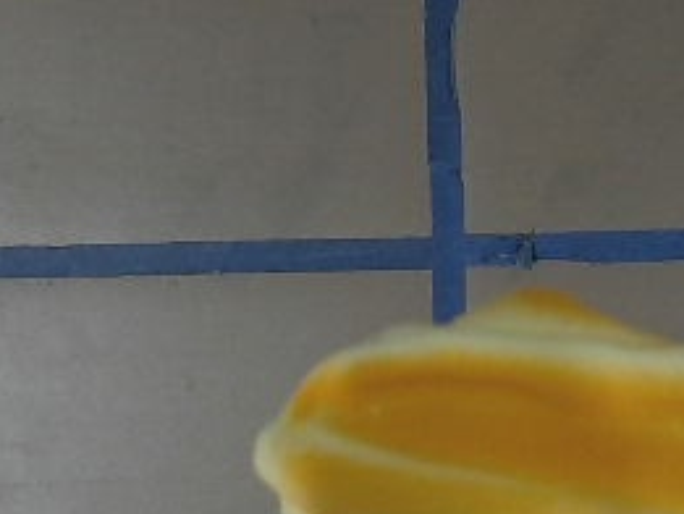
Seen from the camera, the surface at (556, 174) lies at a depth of 362 millimeters.
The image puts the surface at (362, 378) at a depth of 165 millimeters.
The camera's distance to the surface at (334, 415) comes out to 163 millimeters.
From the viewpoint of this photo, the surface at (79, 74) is 362 millimeters away.
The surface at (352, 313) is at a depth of 374 millimeters.
